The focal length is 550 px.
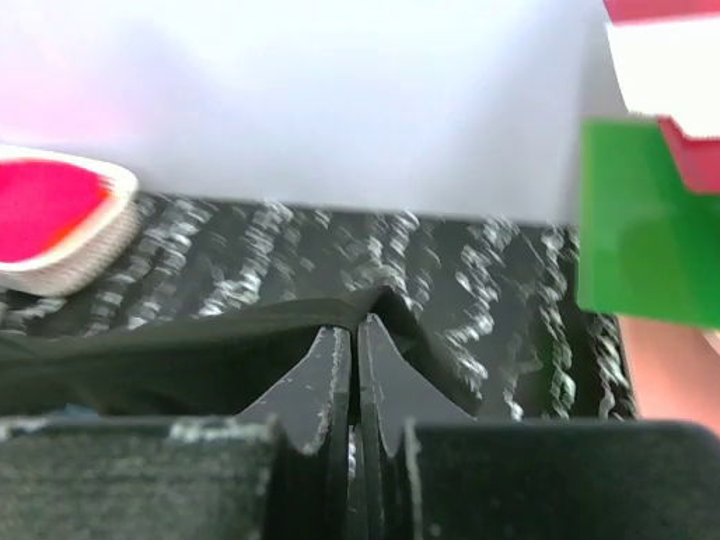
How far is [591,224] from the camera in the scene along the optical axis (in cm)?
52.8

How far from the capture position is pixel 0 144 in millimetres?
950

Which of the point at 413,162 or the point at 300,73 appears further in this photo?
the point at 413,162

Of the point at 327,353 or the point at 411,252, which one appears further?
the point at 411,252

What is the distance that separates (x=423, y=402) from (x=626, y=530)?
2.19 inches

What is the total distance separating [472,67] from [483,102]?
0.166ft

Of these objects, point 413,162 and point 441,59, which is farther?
point 413,162

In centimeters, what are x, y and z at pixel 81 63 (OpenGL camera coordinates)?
(-40.9, 30.4, -79.1)

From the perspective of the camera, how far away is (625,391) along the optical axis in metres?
0.617

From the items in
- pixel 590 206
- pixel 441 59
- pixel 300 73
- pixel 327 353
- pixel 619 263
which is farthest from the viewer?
pixel 300 73

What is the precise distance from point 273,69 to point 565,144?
1.322 feet

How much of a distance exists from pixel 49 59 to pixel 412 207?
23.07 inches

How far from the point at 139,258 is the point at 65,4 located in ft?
1.200

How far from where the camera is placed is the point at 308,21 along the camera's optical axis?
67.4 centimetres

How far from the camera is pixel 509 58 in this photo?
0.653 m

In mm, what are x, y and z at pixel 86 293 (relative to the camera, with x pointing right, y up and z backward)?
(-397, -33, -794)

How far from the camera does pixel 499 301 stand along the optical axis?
725 millimetres

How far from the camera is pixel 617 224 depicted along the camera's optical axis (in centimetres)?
52.5

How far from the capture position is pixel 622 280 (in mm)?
473

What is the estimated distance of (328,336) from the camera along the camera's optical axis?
0.121 metres

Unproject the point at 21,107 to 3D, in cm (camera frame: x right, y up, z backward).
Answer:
(-55.1, 26.6, -87.8)

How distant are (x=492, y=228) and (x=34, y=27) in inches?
28.48

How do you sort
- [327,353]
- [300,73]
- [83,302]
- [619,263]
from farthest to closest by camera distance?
[83,302] → [300,73] → [619,263] → [327,353]
